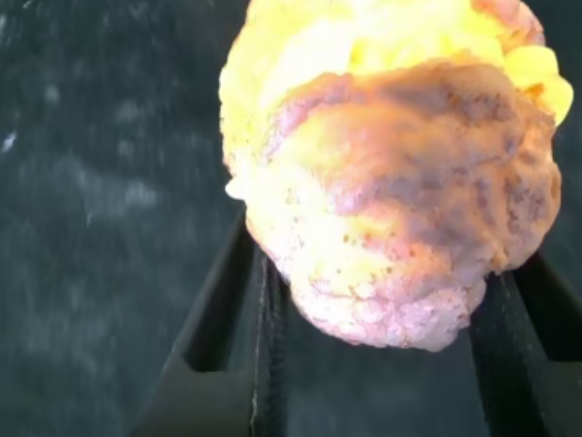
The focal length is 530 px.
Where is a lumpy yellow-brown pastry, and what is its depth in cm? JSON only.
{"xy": [394, 90], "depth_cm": 7.1}
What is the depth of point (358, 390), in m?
0.182
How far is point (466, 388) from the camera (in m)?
0.189
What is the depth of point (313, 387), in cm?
17.8
